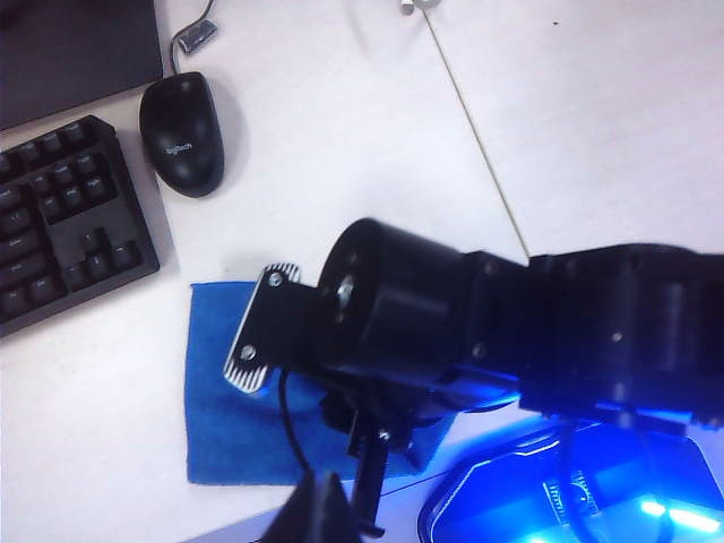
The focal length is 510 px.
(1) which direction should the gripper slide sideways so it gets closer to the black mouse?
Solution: Left
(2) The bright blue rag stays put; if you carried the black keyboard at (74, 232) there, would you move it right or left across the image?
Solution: Right
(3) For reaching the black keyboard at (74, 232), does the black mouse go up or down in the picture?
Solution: Down
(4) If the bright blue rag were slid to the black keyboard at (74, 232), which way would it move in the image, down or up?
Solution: Up
